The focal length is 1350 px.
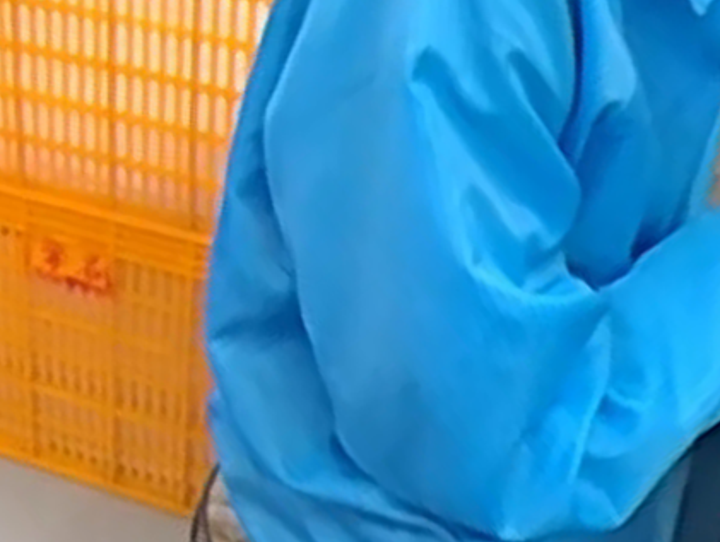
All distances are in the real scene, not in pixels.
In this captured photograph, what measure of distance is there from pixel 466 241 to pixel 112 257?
93.3 centimetres

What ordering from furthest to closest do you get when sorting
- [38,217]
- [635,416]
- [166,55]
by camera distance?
[38,217] → [166,55] → [635,416]

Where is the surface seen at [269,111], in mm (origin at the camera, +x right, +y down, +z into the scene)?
(-48, -85, 714)

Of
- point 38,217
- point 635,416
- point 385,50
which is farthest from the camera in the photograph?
point 38,217

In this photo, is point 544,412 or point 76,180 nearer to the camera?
point 544,412

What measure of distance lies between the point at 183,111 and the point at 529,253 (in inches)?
30.51

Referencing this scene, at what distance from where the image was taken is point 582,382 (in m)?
0.703

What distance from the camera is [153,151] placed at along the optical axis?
1423 millimetres

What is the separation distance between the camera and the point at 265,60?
0.735 metres

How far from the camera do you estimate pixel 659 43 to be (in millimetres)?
740

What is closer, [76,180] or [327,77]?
[327,77]

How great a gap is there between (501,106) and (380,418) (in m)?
0.193

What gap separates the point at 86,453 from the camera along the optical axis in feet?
5.447

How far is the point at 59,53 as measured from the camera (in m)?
1.399

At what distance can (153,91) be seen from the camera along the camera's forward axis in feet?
4.584

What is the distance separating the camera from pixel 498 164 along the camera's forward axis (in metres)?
0.661

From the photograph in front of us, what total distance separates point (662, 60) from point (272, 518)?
37.8 centimetres

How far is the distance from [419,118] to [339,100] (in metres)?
0.059

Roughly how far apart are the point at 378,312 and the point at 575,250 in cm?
12.2

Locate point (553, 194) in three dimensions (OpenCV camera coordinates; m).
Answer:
(0.096, -0.039, 0.688)

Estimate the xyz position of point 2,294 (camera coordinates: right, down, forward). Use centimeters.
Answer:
(-43.0, 2.9, 160.4)

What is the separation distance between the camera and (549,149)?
0.669m
